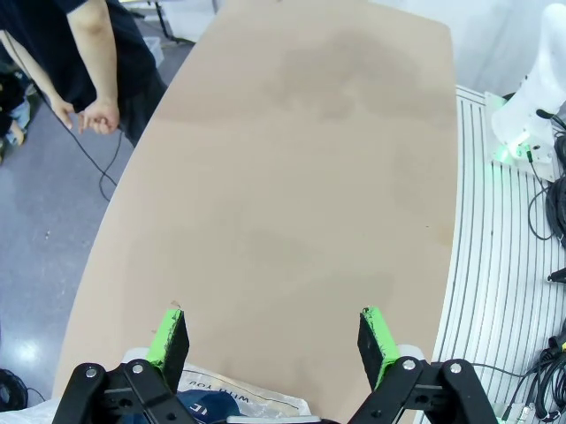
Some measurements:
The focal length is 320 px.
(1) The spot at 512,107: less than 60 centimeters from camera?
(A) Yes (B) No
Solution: (B) No
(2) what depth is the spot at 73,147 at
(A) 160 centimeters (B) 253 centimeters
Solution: (A) 160 centimeters
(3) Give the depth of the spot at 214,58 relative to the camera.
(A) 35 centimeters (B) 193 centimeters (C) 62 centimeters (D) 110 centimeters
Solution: (C) 62 centimeters
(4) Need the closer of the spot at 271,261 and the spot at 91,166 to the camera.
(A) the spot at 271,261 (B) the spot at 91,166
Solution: (A) the spot at 271,261
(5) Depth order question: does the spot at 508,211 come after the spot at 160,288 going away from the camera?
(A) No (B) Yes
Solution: (B) Yes
